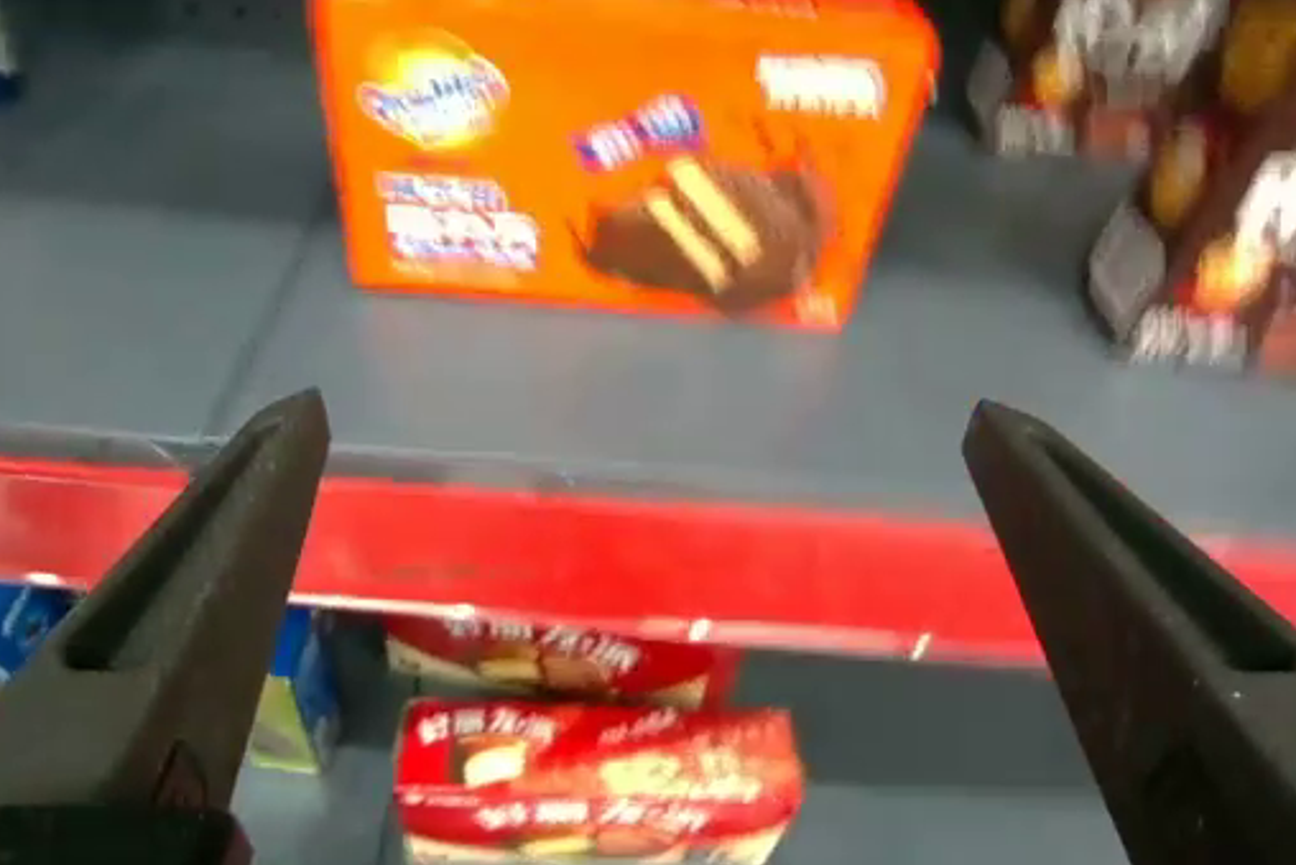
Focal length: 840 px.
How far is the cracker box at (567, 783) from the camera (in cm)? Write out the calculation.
Physical span ≈ 24.1 cm
Edge pixels: (396, 781), (801, 788)
Span in pixels = √((801 − 396)² + (788 − 781)²) = 405 px
Depth = focal length × physical span ÷ span in pixels = 840 × 24.1 ÷ 405 = 50.0 cm
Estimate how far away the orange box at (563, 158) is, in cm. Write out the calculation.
Physical span ≈ 18.6 cm
Edge pixels: (335, 158), (904, 158)
Span in pixels = 904 − 335 = 569 px
Depth = focal length × physical span ÷ span in pixels = 840 × 18.6 ÷ 569 = 27.5 cm
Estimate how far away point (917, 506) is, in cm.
25.2
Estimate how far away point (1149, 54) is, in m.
0.421
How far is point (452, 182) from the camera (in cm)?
27.8
